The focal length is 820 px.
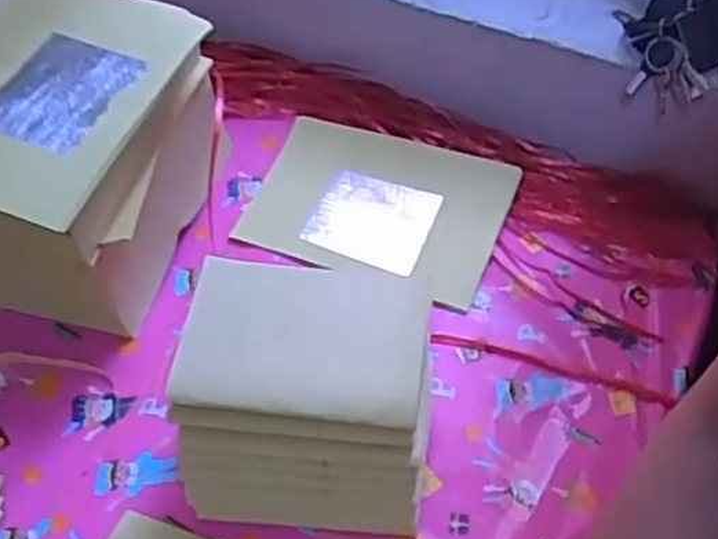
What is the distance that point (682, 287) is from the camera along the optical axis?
2.310 ft

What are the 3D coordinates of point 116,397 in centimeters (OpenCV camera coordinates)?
(-19.4, 10.4, 67.6)

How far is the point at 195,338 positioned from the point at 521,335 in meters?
0.282

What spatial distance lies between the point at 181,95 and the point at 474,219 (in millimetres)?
276

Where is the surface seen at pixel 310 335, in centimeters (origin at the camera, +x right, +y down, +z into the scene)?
(-3.2, 4.5, 56.4)

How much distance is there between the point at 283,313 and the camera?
0.576 meters

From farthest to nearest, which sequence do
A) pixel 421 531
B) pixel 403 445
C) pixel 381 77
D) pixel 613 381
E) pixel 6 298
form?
pixel 381 77 > pixel 6 298 > pixel 613 381 > pixel 421 531 > pixel 403 445

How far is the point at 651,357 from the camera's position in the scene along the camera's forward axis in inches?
26.20

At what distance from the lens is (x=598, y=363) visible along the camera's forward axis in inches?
26.19

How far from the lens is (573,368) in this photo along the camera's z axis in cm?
66.6

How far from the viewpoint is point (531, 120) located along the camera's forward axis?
2.561 ft

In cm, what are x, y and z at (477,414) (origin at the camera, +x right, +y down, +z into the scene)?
(9.5, 11.6, 64.9)

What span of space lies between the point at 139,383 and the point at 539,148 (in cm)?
42.6

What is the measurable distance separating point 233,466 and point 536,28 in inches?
17.80

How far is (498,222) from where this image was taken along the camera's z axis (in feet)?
2.446

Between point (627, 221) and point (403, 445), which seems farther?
point (627, 221)

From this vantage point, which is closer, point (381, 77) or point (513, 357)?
point (513, 357)

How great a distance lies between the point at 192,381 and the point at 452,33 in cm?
41.0

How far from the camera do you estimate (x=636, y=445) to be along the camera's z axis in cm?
61.7

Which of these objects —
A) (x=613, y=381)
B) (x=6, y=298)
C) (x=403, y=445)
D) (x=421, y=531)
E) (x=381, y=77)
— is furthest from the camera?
(x=381, y=77)

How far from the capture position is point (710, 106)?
26.17 inches

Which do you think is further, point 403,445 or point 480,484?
point 480,484

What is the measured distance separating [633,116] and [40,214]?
48.2 centimetres
